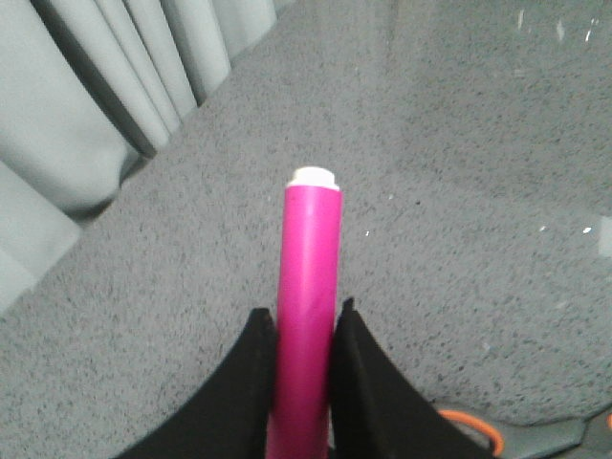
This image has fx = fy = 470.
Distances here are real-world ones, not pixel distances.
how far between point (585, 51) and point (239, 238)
15.3 in
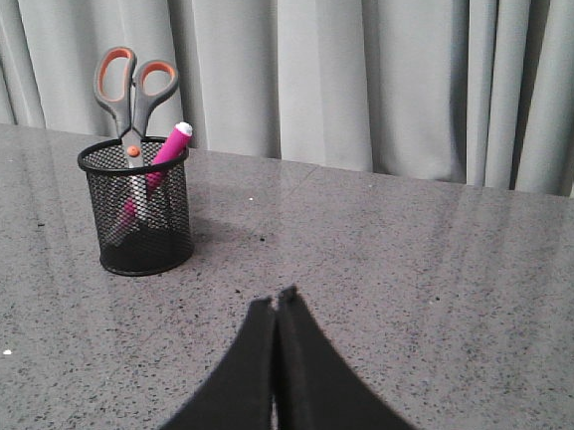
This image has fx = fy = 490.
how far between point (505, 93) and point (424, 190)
5.7 in
